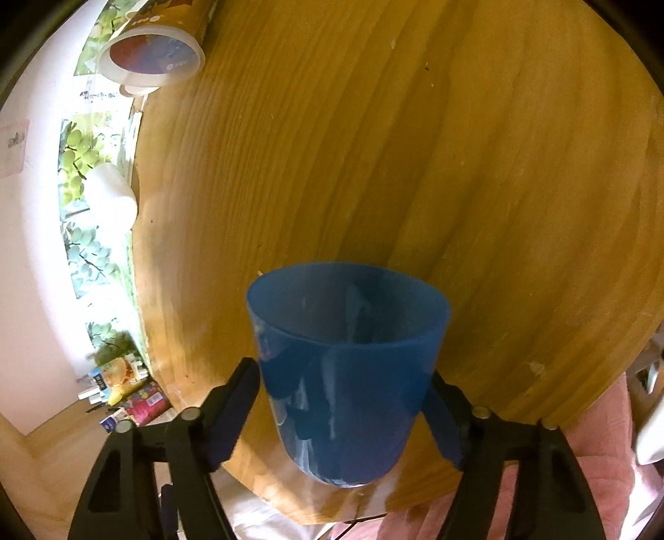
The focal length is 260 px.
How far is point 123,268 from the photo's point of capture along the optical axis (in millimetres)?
309

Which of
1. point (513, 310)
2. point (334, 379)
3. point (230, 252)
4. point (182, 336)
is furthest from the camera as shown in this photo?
point (182, 336)

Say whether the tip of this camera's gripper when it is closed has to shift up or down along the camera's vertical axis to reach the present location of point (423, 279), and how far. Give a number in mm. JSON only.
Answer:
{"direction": "up", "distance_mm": 42}

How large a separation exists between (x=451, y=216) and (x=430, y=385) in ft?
0.218

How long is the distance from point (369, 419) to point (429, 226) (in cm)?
7.7

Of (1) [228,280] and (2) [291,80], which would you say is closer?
(2) [291,80]

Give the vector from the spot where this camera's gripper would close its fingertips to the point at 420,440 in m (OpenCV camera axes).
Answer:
(0.053, 0.058, 0.010)

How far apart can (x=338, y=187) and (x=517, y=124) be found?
0.085m

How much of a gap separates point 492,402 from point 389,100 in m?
0.153

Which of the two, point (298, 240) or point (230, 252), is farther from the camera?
point (230, 252)

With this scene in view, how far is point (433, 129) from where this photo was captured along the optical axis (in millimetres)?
82

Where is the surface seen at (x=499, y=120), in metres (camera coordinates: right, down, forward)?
(0.063, -0.067, 0.068)

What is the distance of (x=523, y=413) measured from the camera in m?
0.100

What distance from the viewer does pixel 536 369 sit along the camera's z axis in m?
0.092

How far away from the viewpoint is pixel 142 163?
19.4 cm

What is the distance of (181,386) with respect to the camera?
12.84 inches

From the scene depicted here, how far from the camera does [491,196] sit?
81 millimetres

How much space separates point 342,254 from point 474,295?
64mm

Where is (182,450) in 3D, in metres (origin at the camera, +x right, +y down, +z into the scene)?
(-0.043, 0.044, 0.052)

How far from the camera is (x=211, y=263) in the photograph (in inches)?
6.91

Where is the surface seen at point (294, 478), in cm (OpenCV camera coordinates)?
(-5.1, 22.8, 25.3)

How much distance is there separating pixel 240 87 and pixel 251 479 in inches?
20.99

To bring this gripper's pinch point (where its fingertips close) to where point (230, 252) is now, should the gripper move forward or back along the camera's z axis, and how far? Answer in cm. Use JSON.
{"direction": "forward", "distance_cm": 3.1}

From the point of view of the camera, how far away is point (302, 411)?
0.078 meters

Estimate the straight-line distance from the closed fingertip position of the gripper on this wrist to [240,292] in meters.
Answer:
0.086

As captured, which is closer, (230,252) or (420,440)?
(420,440)

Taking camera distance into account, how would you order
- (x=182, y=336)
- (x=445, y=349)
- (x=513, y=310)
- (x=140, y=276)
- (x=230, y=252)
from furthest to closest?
(x=140, y=276)
(x=182, y=336)
(x=230, y=252)
(x=445, y=349)
(x=513, y=310)
